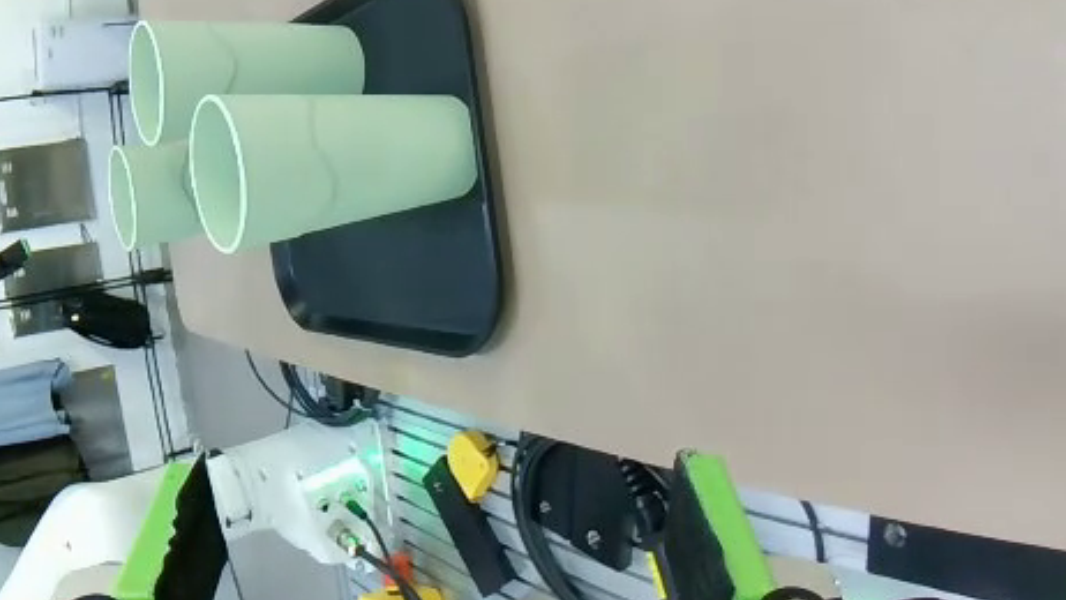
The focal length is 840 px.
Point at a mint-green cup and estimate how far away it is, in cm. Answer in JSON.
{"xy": [287, 167], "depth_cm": 42.4}
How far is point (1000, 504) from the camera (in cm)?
26.3
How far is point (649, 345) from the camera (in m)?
0.416
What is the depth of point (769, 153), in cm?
33.9
